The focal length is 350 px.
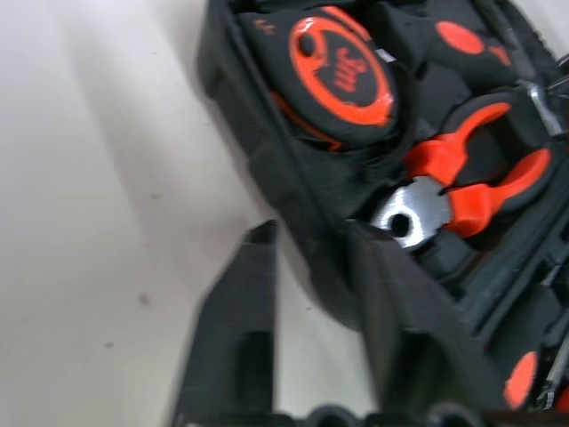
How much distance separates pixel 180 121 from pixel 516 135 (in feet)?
0.477

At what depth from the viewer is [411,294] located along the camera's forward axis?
0.067 metres

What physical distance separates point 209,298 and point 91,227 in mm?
54

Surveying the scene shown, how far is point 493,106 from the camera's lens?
0.485 ft

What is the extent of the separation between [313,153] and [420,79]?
0.268 ft

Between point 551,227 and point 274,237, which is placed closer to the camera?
point 274,237

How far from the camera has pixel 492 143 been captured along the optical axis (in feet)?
0.500

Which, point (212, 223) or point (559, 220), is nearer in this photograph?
point (212, 223)

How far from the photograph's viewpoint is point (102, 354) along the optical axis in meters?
0.093

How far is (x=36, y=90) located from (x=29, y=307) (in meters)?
0.064

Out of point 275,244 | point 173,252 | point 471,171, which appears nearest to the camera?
point 275,244

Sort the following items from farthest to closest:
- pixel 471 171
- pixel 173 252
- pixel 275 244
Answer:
pixel 471 171, pixel 173 252, pixel 275 244

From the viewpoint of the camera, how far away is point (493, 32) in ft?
0.677

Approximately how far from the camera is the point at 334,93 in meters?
0.113

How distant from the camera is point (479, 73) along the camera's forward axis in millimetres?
162

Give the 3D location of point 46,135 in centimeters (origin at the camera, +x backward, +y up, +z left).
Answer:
(-10.2, 2.4, 7.0)

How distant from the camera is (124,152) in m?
0.111

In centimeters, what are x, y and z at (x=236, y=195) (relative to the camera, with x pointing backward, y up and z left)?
(-12.2, 0.7, 1.7)

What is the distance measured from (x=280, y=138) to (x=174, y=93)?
0.158 ft

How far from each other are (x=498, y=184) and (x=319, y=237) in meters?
0.091

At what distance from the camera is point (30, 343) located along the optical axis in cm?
8.7

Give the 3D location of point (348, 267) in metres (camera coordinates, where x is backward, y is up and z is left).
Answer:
(-0.101, -0.015, -0.018)
